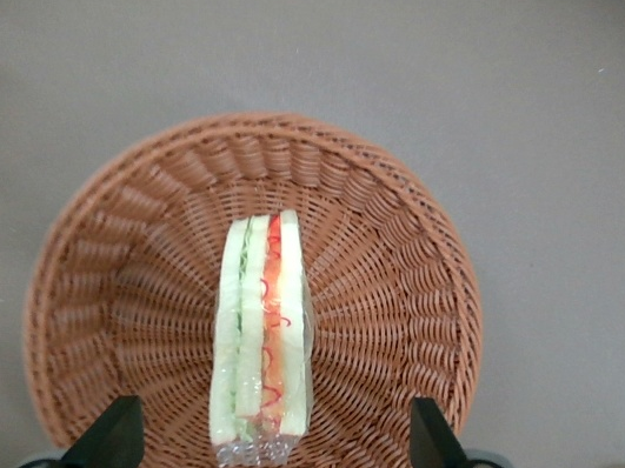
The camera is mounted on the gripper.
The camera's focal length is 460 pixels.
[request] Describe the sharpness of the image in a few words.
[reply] Slightly soft, but clear enough
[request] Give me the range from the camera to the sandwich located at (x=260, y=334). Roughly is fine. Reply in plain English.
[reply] Seen from the camera, the sandwich located at (x=260, y=334) lies at a depth of 24 cm.
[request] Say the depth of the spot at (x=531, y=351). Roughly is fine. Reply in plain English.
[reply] The spot at (x=531, y=351) appears at a camera distance of 36 cm.
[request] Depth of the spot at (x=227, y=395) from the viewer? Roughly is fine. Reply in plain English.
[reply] The camera is separated from the spot at (x=227, y=395) by 22 cm.
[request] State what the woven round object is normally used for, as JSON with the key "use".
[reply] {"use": "holding, carrying or serving items such as food"}
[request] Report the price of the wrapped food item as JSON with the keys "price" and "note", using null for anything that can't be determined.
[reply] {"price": null, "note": "The price can't be told from the photo."}
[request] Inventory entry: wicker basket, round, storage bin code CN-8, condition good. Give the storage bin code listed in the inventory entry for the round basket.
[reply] CN-8
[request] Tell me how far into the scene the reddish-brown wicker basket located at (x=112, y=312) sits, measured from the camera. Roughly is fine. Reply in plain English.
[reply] The depth at the reddish-brown wicker basket located at (x=112, y=312) is 33 cm.
